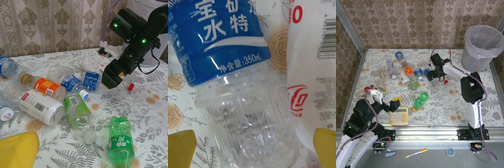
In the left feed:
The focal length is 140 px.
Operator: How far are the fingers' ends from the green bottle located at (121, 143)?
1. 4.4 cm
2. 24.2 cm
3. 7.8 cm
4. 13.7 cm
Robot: 2
